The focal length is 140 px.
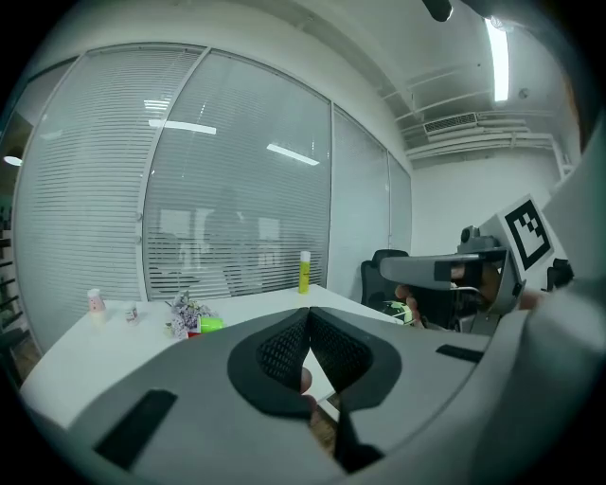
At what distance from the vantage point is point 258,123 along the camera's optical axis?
2.214 ft

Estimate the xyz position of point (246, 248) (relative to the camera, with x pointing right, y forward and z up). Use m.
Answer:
(-0.296, 0.706, -0.046)

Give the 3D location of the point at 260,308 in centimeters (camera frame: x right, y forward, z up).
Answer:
(-18.9, 57.5, -30.0)

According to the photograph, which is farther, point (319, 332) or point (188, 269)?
point (188, 269)

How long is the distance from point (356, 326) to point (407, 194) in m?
2.864

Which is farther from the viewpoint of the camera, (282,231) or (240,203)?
(282,231)

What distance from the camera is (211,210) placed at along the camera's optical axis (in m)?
0.595

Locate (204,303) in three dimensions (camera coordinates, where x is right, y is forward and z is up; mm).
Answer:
(-448, 533, -287)

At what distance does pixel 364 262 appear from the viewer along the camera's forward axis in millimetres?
1270

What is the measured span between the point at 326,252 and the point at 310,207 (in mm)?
343

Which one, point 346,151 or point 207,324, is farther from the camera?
point 346,151

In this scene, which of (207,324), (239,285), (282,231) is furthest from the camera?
(282,231)

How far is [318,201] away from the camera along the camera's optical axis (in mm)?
962

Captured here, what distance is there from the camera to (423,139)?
2.023m

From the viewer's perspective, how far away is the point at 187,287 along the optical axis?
1.771 feet

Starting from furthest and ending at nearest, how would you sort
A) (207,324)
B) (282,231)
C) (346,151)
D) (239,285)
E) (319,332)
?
(346,151), (282,231), (239,285), (207,324), (319,332)

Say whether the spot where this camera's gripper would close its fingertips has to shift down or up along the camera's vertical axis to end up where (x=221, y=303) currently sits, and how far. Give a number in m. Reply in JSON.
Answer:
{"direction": "down", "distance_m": 0.237}

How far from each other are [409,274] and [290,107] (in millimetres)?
1169

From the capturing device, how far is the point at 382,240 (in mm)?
1566

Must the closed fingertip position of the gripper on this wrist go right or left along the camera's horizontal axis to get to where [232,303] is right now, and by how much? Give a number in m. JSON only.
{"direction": "left", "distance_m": 0.334}

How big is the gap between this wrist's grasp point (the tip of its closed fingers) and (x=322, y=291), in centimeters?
76.4

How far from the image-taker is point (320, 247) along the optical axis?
0.995 meters

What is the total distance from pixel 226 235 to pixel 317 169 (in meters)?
0.731

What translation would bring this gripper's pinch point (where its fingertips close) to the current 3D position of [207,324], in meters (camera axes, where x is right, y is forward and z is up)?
(-0.290, 0.226, -0.195)

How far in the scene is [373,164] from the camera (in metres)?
1.403

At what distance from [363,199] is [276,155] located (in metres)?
0.898

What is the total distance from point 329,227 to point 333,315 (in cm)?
96.1
